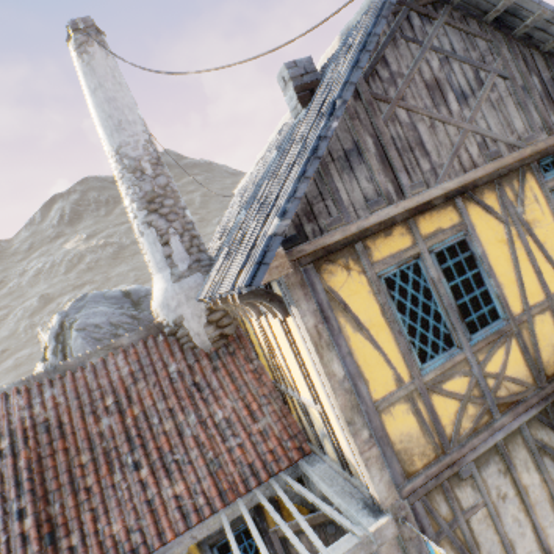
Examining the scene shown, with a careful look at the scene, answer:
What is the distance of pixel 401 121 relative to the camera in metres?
5.93

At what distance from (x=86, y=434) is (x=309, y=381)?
15.0 feet

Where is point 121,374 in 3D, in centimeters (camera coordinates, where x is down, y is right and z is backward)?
(170, -277, -983)

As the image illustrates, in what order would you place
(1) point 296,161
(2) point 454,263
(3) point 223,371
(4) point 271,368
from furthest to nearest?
(3) point 223,371 > (4) point 271,368 > (2) point 454,263 > (1) point 296,161

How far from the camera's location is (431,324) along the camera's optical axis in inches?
241

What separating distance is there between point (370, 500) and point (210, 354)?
4.61 meters

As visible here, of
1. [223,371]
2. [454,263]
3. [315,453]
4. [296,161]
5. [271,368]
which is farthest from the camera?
[223,371]

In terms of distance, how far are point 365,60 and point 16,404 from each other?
823cm

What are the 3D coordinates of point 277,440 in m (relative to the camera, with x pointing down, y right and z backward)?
(2.58, 0.07, -8.56)

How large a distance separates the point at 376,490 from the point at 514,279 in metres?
3.15

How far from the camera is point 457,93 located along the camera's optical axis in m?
6.15

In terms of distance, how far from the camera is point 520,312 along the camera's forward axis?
21.1 feet

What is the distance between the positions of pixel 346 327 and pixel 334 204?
4.72 feet

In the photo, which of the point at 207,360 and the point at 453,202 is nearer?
the point at 453,202

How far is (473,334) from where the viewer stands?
6239 mm

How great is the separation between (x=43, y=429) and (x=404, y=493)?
6.29m

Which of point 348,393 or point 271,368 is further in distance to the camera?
point 271,368

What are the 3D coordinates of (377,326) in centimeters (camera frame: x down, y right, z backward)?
(56, 122, -595)

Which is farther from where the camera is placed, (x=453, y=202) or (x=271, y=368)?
(x=271, y=368)

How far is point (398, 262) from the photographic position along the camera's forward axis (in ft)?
19.8

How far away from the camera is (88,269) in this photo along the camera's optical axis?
276ft

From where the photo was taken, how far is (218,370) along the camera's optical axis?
9712 mm

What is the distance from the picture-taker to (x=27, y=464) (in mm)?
8769
